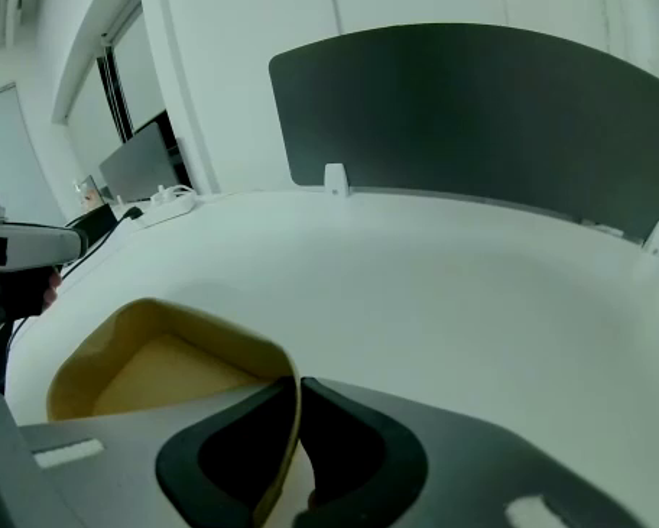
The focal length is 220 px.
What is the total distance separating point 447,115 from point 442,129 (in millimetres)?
21

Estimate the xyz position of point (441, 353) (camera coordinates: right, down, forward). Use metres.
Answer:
(0.079, 0.061, 0.139)

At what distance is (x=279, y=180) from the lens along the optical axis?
54.2 cm

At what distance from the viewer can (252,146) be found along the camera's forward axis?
51.0 centimetres

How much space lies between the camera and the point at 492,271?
0.198 meters

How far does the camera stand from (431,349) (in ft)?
0.469

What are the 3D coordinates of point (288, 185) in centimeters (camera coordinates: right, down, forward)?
(-10.3, -20.4, 54.2)

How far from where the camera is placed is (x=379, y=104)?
280 millimetres

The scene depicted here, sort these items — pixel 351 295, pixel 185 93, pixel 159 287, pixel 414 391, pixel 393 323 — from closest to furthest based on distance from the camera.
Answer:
pixel 414 391
pixel 393 323
pixel 351 295
pixel 159 287
pixel 185 93

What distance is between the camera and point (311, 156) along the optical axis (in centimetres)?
36.9

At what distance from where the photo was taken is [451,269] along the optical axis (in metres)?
0.206

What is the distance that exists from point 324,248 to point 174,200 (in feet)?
1.459

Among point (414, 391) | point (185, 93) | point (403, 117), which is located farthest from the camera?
point (185, 93)

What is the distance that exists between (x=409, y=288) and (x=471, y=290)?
5.8cm

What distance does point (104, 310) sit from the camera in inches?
7.72

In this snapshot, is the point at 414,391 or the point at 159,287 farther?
the point at 159,287

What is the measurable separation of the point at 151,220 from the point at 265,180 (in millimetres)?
316

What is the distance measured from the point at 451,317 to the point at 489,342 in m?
0.034

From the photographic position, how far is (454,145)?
276 millimetres

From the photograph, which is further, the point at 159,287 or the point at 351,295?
the point at 159,287

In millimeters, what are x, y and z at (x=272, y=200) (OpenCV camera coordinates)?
(-112, -128, 416)

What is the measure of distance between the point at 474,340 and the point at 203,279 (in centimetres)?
27.2

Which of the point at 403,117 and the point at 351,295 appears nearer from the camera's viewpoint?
the point at 351,295
